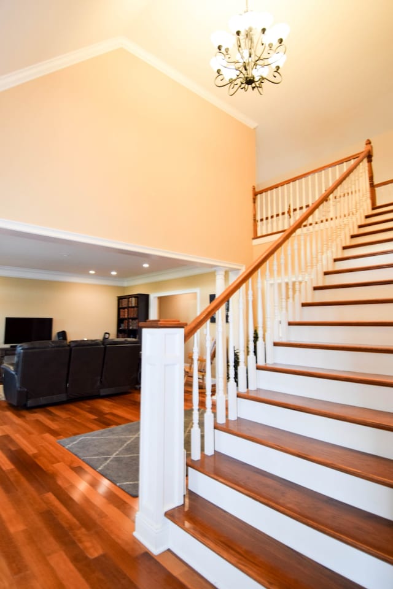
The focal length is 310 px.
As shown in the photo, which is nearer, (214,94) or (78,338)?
(214,94)

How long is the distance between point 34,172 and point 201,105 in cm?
309

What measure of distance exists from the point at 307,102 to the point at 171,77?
235 cm

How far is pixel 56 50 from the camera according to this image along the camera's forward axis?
10.4 feet

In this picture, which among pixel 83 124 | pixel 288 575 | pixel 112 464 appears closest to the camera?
pixel 288 575

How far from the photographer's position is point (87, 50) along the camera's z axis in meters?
3.63

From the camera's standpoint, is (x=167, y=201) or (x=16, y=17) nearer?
(x=16, y=17)

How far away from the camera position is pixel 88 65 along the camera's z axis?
3.75 meters

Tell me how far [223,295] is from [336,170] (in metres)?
3.96

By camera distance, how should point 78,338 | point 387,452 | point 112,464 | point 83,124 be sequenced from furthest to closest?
point 78,338
point 83,124
point 112,464
point 387,452

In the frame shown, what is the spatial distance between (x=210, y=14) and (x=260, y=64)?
2.97ft

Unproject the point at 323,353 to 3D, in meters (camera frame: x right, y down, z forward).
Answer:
(0.95, 0.44, 2.31)

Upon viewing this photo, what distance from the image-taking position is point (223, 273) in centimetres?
538

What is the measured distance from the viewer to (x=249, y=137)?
580 centimetres

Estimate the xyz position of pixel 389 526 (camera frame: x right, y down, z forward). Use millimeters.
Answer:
(822, 986, 1313)

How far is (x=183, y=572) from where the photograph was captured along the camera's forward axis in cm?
157

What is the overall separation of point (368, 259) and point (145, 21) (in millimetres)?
3952

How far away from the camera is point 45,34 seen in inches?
110

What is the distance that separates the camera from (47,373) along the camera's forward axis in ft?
15.3

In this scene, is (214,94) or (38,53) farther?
(214,94)

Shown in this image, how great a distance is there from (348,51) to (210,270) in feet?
14.0

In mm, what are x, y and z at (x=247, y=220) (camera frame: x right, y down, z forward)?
(917, -1323, 5520)

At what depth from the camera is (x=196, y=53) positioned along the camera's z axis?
14.3 ft
